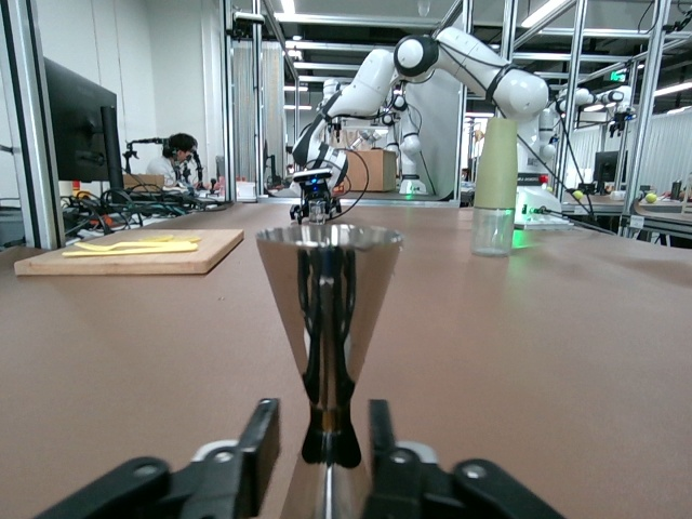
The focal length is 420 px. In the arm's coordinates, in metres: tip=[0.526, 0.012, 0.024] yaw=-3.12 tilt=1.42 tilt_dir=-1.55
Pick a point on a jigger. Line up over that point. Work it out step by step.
Jigger: at (328, 292)
Spot straight below the gripper: (323, 422)
Error right in the picture ≈ 0.004 m
Error up in the picture ≈ -0.028 m (measured parallel to the ground, though from here the point appears above the landing spot)
Picture right, in the arm's axes = (cos(yaw), sin(yaw)) = (cos(-3.12), sin(-3.12)) = (-1.000, -0.022)
Picture up, in the arm's axes = (-sin(yaw), cos(yaw)) = (0.022, -1.000)
Move = error right × picture right + error up × picture up = 0.004 × (-1.000, -0.022) + (-0.028) × (0.022, -1.000) = (-0.005, 0.028) m
Target = tip + move = (0.526, 0.012) + (-0.005, 0.028) = (0.521, 0.040) m
Distance to move = √((-0.005)² + 0.028²) = 0.028 m
Lined up already (within 0.02 m)? 0.028 ≥ 0.02, so no
